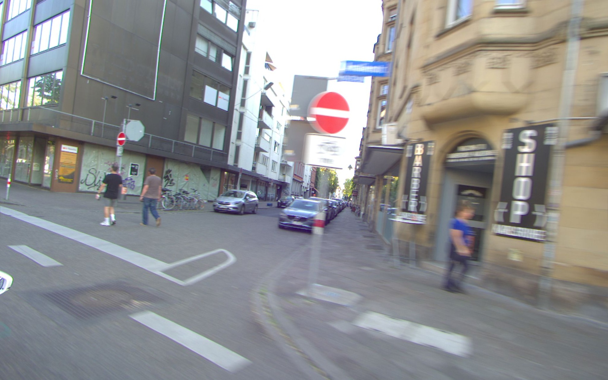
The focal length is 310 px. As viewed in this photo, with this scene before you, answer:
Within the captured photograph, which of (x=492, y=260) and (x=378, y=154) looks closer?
(x=492, y=260)

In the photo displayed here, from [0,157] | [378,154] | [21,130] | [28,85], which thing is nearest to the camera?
[378,154]

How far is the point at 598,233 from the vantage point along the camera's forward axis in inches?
195

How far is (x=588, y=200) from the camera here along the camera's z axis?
5046mm

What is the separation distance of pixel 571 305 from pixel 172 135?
71.4ft

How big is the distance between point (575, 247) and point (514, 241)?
2.84 feet

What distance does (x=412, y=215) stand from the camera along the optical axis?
26.6ft

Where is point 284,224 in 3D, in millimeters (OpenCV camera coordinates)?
(-887, 1083, 13583)

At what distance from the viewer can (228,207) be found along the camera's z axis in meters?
17.9

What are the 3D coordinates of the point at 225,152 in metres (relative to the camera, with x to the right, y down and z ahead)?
(-6.50, -3.58, 25.36)

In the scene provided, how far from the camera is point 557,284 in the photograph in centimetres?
515

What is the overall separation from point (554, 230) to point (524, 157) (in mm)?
1348

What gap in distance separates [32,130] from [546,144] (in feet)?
63.1

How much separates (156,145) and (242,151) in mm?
10560

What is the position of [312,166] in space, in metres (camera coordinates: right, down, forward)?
(0.09, -0.44, 4.44)

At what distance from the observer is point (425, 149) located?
796 centimetres

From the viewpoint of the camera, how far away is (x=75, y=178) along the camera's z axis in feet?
55.2

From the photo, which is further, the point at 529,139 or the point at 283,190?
the point at 283,190

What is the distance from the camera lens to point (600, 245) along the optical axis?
16.2 ft

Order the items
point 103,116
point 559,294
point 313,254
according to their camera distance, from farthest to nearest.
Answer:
point 103,116 > point 313,254 > point 559,294

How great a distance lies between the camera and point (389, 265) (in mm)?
7586

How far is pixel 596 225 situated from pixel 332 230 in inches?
456
